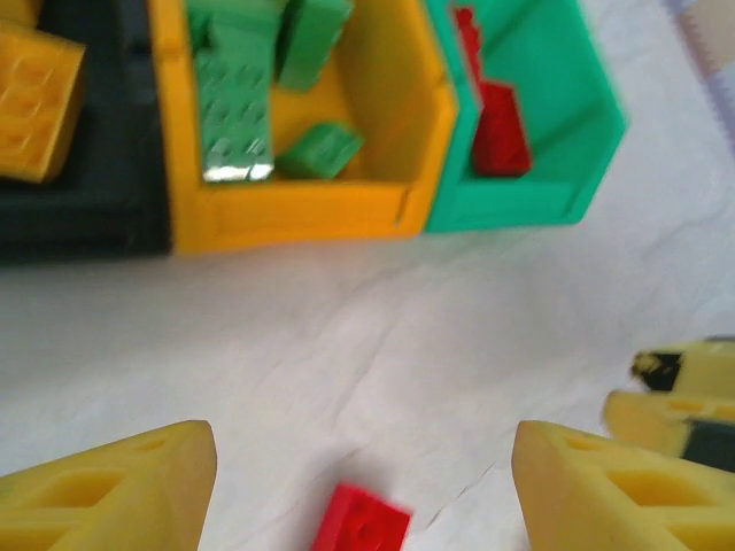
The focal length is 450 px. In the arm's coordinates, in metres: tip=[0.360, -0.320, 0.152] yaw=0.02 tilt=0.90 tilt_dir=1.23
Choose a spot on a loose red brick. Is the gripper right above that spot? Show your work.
Loose red brick: at (361, 527)
Where the gripper would land: (246, 448)
Error right in the image ≈ 0.046 m
Error up in the image ≈ -0.032 m
Image right, in the arm's axes = (cos(yaw), sin(yaw)) = (cos(0.02), sin(0.02)) = (1.000, 0.020)
Image up, in the arm's axes = (-sin(yaw), cos(yaw)) = (-0.020, 1.000)
Move = error right × image right + error up × image up = 0.046 × (1.000, 0.020) + (-0.032) × (-0.020, 1.000) = (0.047, -0.031) m
Goal = tip + move = (0.360, -0.320) + (0.047, -0.031) = (0.407, -0.351) m
Distance to move = √(0.047² + (-0.031)²) = 0.056 m
Lined up (within 0.02 m)? 0.056 ≥ 0.02, so no
